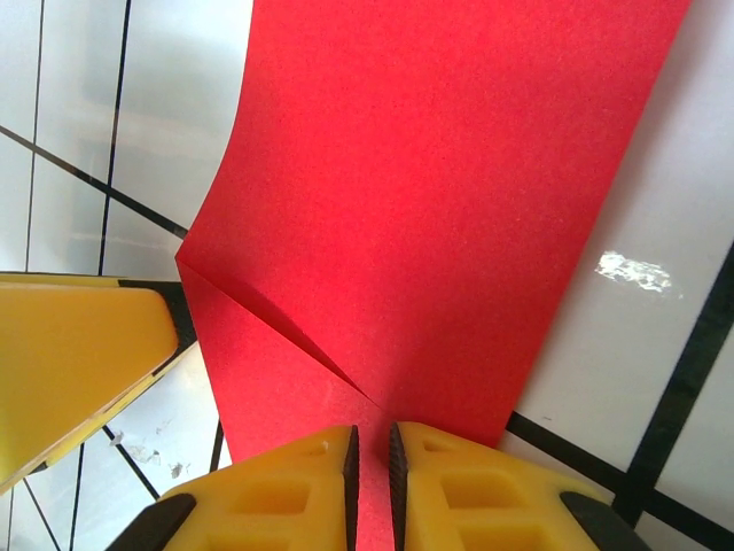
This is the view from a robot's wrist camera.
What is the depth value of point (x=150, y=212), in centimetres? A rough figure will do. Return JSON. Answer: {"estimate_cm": 16}
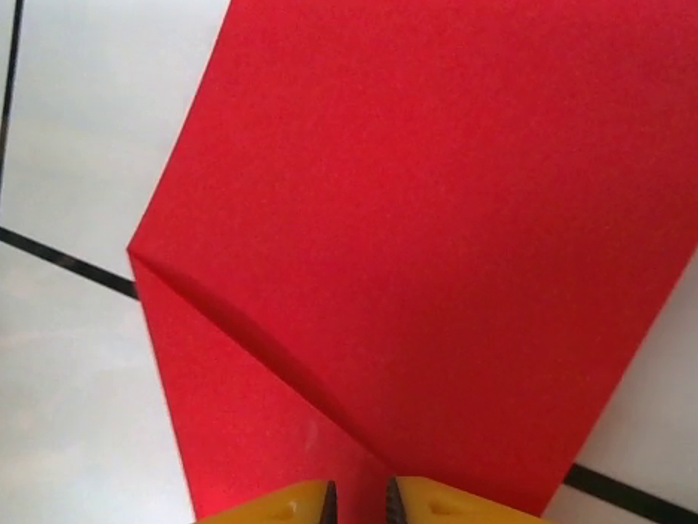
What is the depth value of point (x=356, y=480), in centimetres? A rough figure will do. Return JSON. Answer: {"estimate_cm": 10}
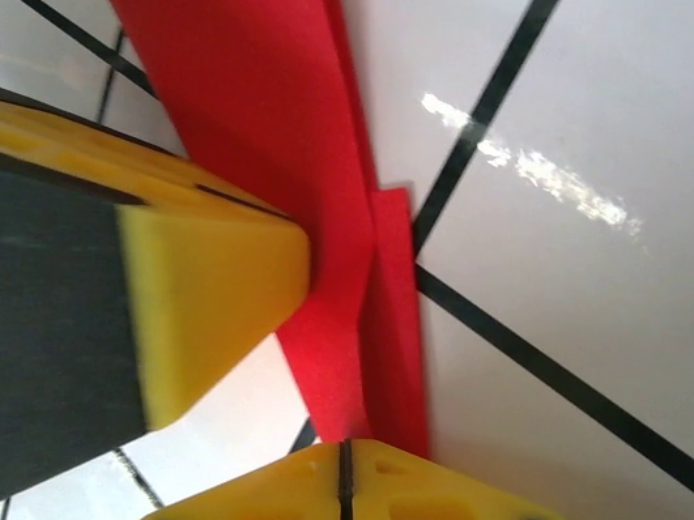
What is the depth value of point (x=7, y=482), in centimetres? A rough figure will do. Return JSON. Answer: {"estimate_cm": 7}
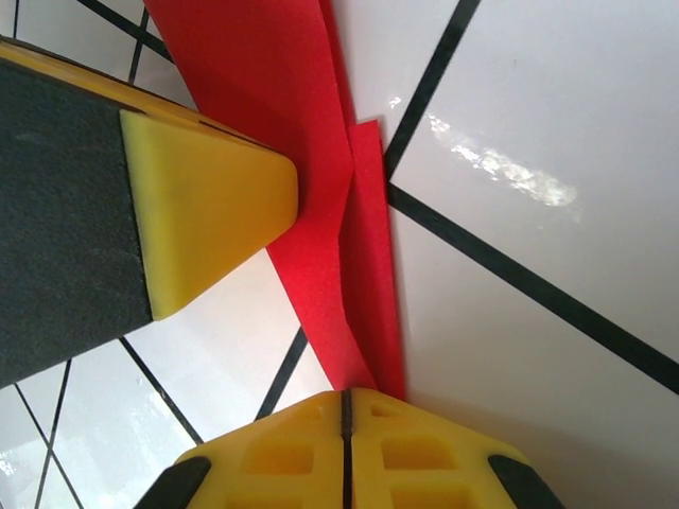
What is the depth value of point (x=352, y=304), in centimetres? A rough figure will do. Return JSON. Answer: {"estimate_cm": 9}
